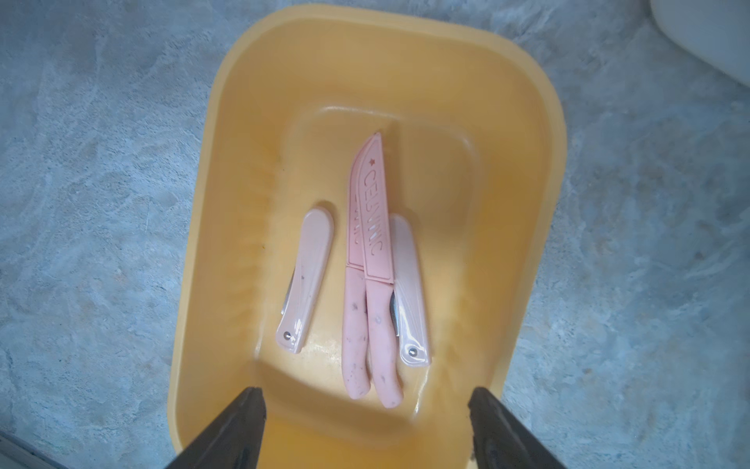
### Would you say the yellow storage box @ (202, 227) is less than 20 cm from the gripper's fingertips?
Yep.

